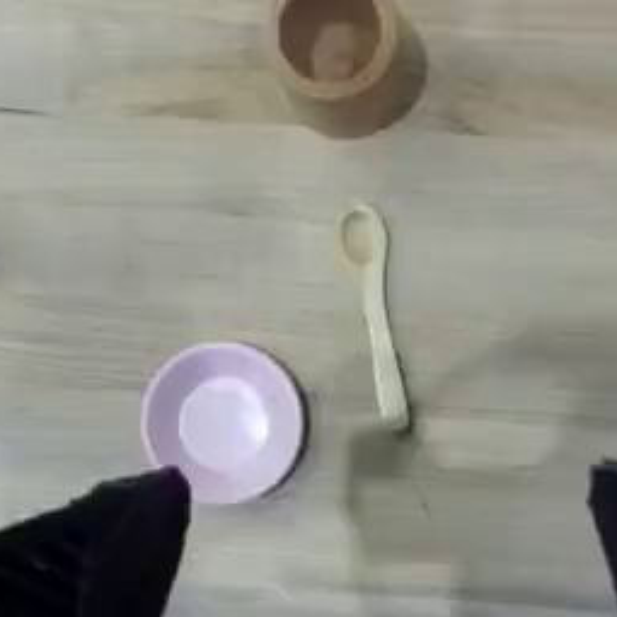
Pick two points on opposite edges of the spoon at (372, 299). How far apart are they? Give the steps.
Physical size ≈ 11.0 cm
Opposite edges: (359, 204), (391, 427)
Size in pixels = √((391 - 359)² + (427 - 204)²) = 225 px
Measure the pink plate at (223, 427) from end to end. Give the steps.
Physical size ≈ 7.8 cm
Opposite edges: (143, 423), (303, 423)
Size in pixels = 303 - 143 = 160 px
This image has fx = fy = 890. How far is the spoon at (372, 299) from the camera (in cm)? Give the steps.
Depth = focal length × physical size / size in pixels = 890 × 11.0 / 225 = 43.5 cm
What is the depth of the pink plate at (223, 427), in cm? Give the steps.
Depth = focal length × physical size / size in pixels = 890 × 7.8 / 160 = 43.4 cm
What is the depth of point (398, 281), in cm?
43.1
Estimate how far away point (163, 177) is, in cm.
43.8
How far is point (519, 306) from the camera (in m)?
0.427
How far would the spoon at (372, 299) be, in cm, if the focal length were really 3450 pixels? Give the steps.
Depth = focal length × physical size / size in pixels = 3450 × 11.0 / 225 = 168.7 cm
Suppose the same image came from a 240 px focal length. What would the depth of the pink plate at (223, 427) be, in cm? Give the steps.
Depth = focal length × physical size / size in pixels = 240 × 7.8 / 160 = 11.7 cm
